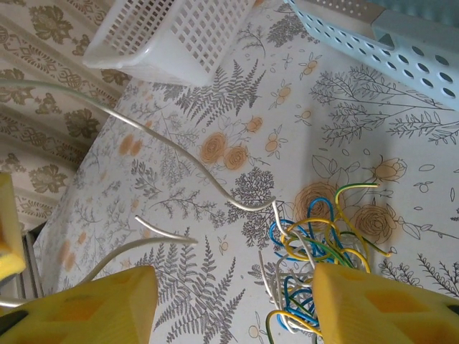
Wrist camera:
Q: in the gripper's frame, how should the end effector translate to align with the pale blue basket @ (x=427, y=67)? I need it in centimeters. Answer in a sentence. Slide 11.2 centimeters to the right and 5.9 centimeters up.
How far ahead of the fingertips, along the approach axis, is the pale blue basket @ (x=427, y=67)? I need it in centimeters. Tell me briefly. Roughly 9.9 centimeters ahead of the tips.
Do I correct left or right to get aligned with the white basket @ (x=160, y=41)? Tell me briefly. Should be left.
